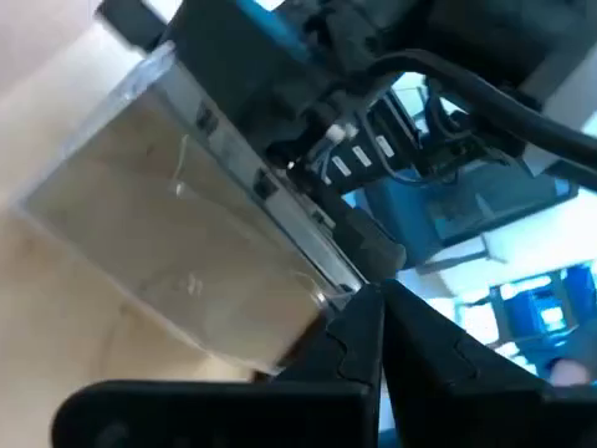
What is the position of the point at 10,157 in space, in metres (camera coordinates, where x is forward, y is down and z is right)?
(0.174, -0.027, -0.118)

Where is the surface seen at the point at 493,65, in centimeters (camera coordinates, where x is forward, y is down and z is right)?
(14.6, -6.0, 7.3)

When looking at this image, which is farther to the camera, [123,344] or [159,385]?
[123,344]

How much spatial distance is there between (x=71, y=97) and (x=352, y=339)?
7.88 inches

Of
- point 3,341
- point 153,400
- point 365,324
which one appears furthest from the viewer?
point 3,341

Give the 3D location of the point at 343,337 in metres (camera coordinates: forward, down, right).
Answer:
(0.071, 0.020, 0.008)

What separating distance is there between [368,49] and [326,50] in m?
0.019

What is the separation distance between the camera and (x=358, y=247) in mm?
175

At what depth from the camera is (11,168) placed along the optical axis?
0.173m

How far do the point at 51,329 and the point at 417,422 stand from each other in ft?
0.504

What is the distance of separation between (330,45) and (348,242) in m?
0.087

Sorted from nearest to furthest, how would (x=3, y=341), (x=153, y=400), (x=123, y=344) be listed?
(x=153, y=400), (x=3, y=341), (x=123, y=344)

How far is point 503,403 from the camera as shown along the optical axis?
3.8cm

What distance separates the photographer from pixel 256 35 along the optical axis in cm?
12.9

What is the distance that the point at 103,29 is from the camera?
0.783ft

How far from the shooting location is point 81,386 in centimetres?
16.8

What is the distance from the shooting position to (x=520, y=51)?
139 mm

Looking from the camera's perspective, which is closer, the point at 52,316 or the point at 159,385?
the point at 159,385

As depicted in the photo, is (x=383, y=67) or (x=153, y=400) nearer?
(x=153, y=400)

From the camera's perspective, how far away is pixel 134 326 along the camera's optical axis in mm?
198

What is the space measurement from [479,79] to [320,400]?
0.146 metres

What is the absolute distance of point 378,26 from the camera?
0.566 ft

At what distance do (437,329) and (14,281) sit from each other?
160mm
